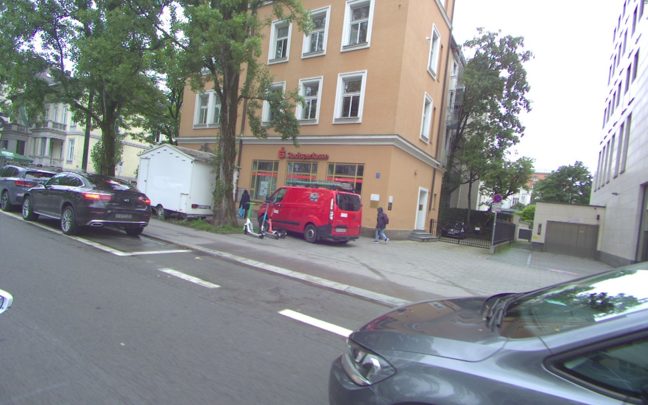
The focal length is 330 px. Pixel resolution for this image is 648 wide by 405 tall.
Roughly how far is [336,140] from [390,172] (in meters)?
3.56

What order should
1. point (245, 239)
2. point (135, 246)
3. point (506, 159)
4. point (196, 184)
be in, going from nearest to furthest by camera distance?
point (135, 246) → point (245, 239) → point (196, 184) → point (506, 159)

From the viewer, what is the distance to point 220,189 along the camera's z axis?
13049 mm

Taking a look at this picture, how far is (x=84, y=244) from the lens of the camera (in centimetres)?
769

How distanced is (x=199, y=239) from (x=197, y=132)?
1626 cm

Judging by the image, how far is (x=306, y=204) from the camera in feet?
40.6

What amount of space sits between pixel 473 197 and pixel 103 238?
126 feet

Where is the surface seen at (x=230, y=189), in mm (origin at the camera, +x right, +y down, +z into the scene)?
(-3788, -853, 13215)

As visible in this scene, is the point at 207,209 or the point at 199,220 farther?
the point at 199,220

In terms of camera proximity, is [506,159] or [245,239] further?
[506,159]

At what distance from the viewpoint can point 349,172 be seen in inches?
835

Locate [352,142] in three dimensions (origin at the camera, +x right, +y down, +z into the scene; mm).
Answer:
(1404, -3446, 17190)

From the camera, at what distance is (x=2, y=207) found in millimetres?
11517

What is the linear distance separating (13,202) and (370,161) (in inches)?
554

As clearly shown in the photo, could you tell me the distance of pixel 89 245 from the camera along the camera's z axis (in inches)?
300

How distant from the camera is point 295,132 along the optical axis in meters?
14.0

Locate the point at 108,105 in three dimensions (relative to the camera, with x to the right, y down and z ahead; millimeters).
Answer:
(-11954, -5605, 18333)

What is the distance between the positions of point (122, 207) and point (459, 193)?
37847 millimetres

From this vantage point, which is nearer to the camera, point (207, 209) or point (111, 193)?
point (111, 193)

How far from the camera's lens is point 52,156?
130ft

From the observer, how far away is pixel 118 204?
8.74 m

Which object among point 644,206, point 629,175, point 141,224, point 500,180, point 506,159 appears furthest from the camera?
point 506,159

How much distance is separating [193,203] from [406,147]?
35.0 feet
